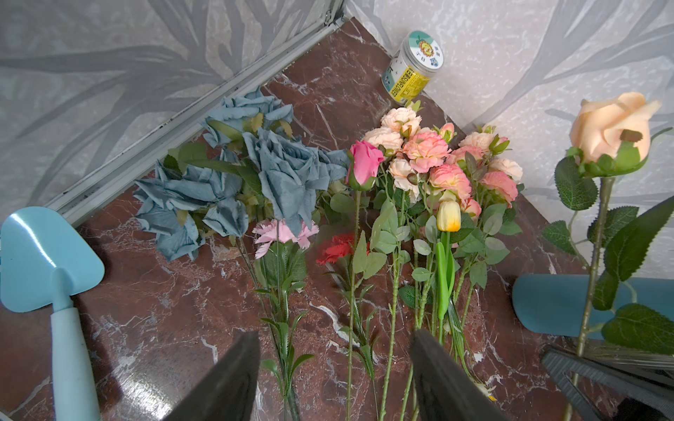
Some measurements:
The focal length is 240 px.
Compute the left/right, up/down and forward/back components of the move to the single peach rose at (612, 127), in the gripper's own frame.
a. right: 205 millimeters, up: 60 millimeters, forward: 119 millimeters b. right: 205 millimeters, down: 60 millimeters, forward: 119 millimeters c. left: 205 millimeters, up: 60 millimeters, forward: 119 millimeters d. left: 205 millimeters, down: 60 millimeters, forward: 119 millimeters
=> a. right: 205 millimeters, up: 60 millimeters, forward: 119 millimeters
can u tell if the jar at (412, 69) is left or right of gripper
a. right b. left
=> a. right
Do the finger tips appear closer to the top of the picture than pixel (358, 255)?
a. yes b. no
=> b. no
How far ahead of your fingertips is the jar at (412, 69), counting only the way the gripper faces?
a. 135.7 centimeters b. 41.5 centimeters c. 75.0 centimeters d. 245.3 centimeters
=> b. 41.5 centimeters
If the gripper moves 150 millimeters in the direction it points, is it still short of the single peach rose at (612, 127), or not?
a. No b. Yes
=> a. No
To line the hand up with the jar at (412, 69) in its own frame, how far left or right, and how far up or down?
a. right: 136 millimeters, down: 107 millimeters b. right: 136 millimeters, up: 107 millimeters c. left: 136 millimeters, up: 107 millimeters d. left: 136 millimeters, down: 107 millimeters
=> b. right: 136 millimeters, up: 107 millimeters
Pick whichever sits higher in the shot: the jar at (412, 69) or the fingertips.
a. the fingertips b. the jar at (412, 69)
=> b. the jar at (412, 69)
